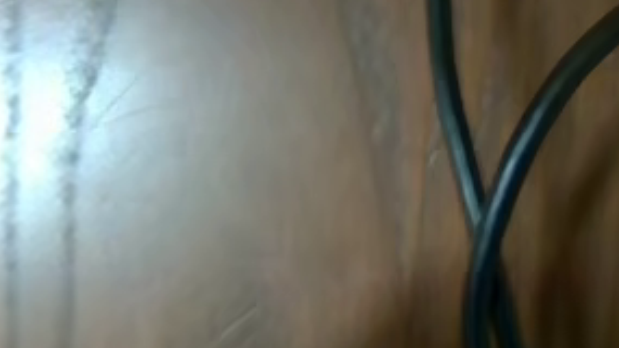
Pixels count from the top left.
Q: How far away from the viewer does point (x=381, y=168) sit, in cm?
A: Close to 14.9 cm.
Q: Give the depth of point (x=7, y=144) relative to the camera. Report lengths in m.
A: Estimated at 0.159 m.
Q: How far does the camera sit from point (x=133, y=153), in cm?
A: It's about 15.6 cm away.
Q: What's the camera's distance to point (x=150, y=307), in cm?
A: That's 15.9 cm.
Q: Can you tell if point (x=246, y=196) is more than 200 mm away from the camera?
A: No
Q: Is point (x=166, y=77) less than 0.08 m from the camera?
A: No
